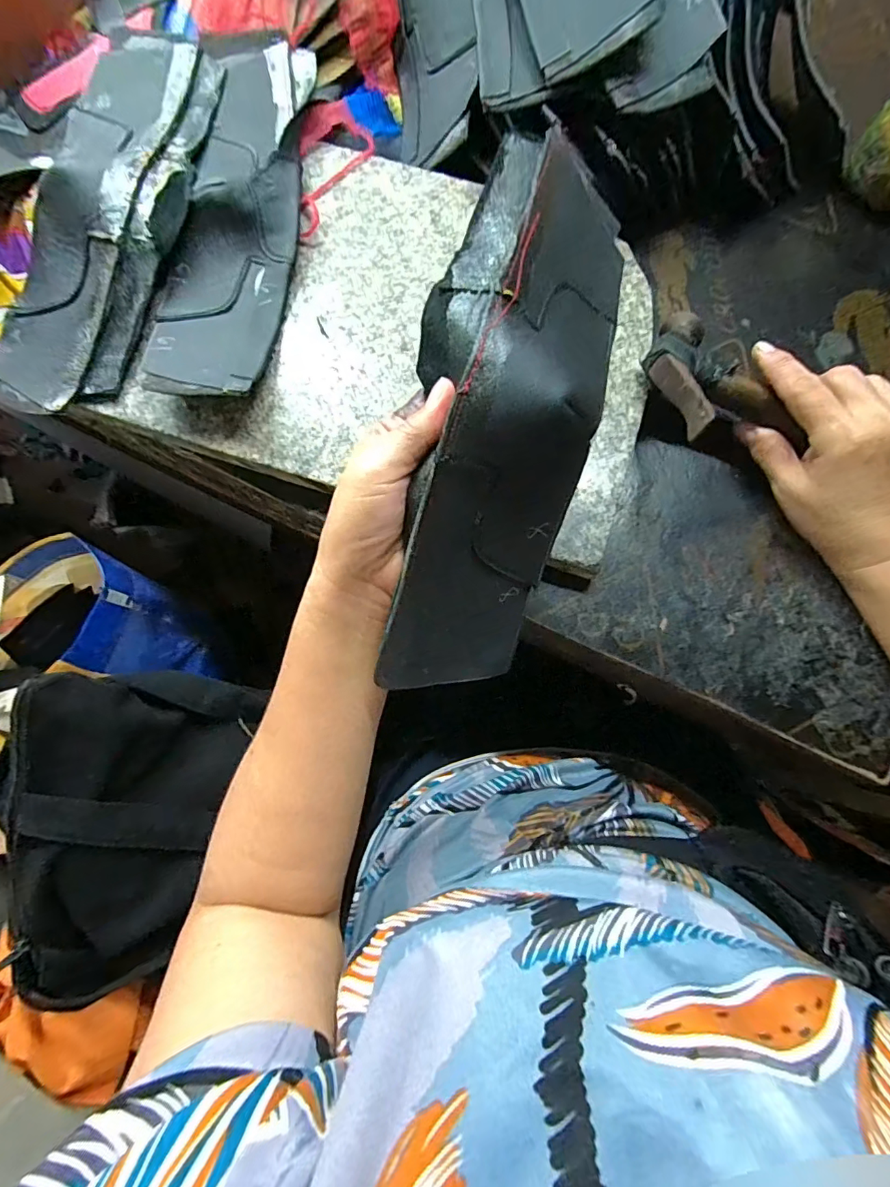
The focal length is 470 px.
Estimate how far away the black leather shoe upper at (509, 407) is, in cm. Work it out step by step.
Opposite edges: (549, 129), (481, 679)
Real size: about 28.7 cm
Size in pixels = sqrt((549 - 481)^2 + (679 - 129)^2) = 554 px
Distance from the camera = focal length * real size / size in pixels = 470 * 28.7 / 554 = 24.3 cm
